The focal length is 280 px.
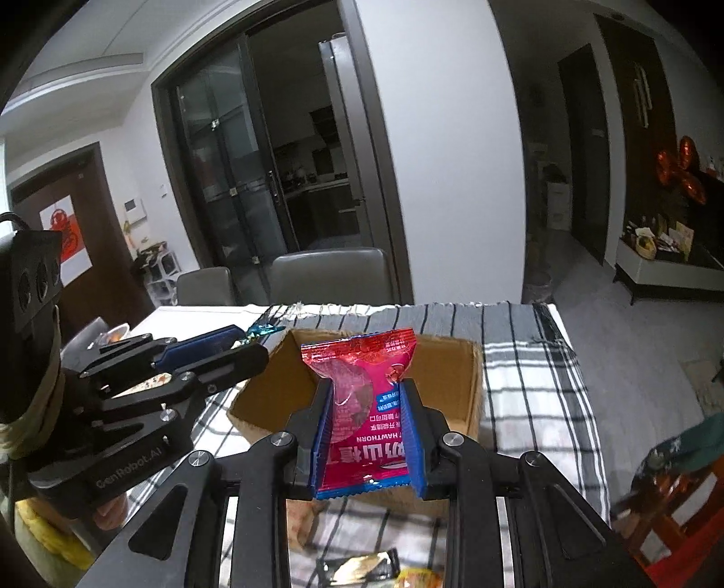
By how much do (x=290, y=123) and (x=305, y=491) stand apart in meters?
4.017

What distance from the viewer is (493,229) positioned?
3.882ft

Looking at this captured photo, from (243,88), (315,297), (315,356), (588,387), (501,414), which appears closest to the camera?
(315,356)

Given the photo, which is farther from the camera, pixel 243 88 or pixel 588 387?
pixel 243 88

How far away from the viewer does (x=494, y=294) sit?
137.7 centimetres

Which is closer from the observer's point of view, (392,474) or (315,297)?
(392,474)

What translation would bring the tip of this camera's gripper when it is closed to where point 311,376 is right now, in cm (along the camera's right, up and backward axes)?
(-8.1, -5.9, -26.6)

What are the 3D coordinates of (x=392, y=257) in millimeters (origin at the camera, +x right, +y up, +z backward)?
(141, 287, -1459)

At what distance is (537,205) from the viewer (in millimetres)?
2680

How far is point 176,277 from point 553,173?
4.004m

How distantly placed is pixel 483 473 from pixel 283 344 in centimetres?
30.5

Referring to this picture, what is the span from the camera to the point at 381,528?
24.7 cm

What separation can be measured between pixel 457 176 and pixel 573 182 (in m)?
2.389

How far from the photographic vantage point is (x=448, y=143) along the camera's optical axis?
1016 millimetres

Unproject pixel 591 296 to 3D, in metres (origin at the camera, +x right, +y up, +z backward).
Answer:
(1.694, 0.118, -1.593)

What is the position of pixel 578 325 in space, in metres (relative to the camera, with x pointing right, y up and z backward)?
(1.346, -0.090, -1.392)

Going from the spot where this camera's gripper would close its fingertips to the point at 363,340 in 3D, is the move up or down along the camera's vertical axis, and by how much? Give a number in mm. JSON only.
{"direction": "up", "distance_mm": 23}

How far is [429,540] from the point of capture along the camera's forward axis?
22.4 centimetres

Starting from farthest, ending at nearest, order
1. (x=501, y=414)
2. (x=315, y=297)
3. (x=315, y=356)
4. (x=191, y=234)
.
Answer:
(x=191, y=234) > (x=315, y=297) > (x=501, y=414) > (x=315, y=356)

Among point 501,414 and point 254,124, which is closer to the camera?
point 501,414

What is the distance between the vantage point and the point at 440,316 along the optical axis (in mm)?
571

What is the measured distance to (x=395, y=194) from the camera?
1.231 m

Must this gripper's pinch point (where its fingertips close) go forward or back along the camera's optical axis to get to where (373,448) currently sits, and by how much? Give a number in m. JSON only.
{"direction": "back", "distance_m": 0.021}

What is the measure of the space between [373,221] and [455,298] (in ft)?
2.083

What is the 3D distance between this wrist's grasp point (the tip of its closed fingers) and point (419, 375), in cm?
20.1

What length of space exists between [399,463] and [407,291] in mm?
1444

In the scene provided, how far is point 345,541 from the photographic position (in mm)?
239
